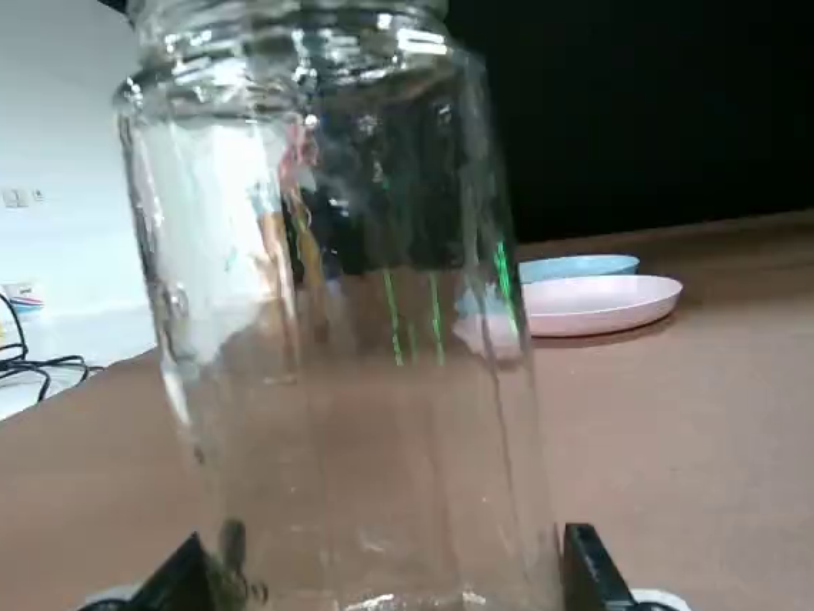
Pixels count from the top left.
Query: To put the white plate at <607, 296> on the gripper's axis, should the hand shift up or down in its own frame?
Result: up
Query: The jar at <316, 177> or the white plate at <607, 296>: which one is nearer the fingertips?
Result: the jar
